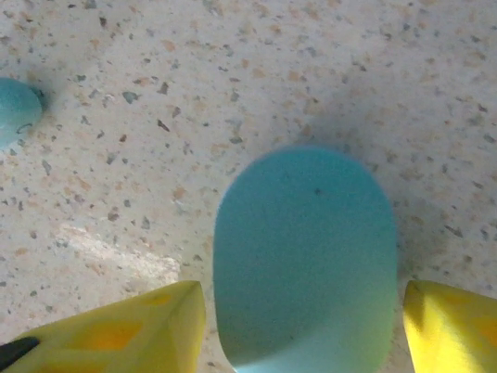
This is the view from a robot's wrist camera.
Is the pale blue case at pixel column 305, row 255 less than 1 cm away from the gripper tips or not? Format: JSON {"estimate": false}
